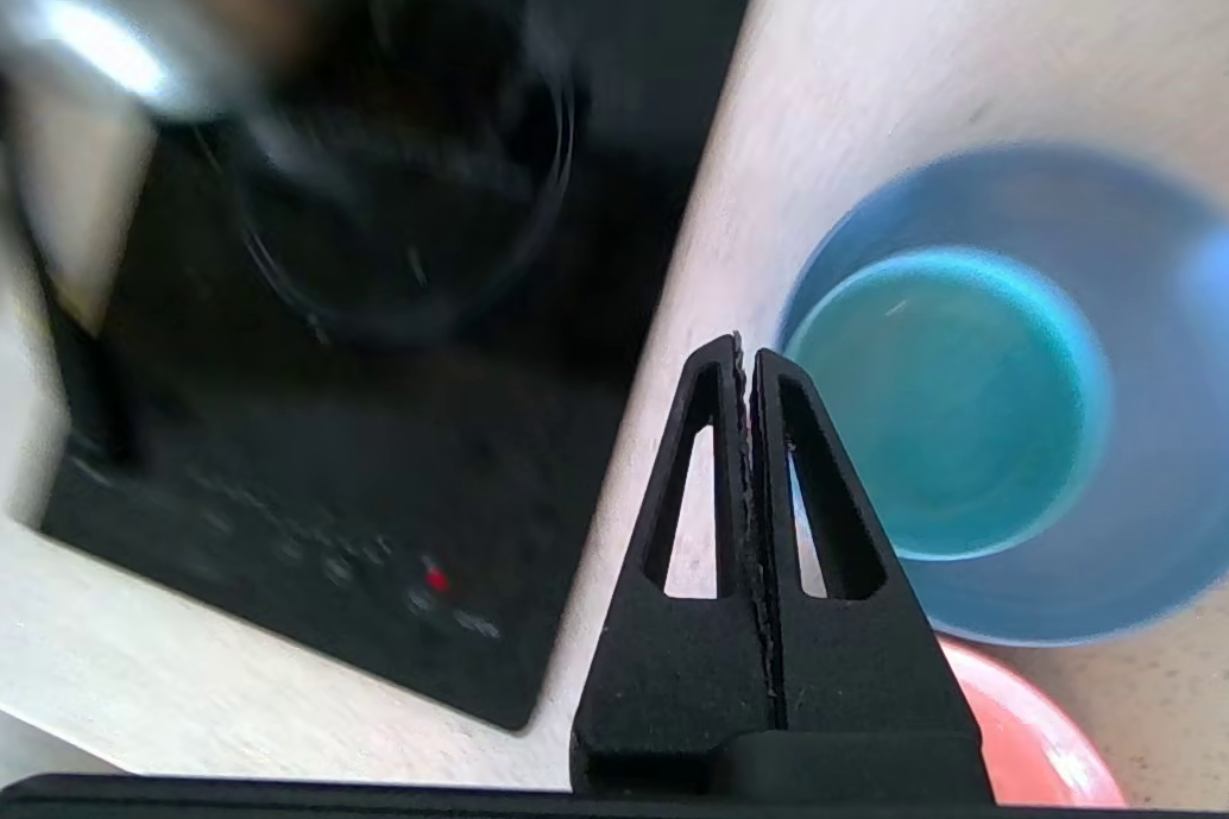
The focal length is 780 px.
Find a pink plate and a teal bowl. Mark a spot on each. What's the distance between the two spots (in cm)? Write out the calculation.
Pink plate: at (1019, 748), depth ≈ 31.5 cm
Teal bowl: at (951, 404), depth ≈ 31.9 cm
Difference across the image ≈ 14.4 cm
Depth difference = 31.9 − 31.5 = 0.4 cm
Total distance = √(difference across the image² + depth difference²) = √(14.4² + 0.4²) = 14.4 cm
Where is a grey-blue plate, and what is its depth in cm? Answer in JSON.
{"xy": [1208, 380], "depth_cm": 31.4}
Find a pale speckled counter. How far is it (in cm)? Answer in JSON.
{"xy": [922, 69], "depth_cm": 35.0}
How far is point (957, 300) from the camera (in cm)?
31.8
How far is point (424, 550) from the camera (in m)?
0.374
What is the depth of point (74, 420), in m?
0.400
